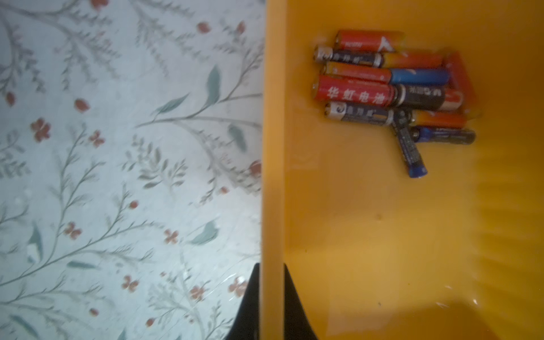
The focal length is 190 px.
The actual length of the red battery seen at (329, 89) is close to 2.0in.
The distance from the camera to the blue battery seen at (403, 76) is 4.8in.
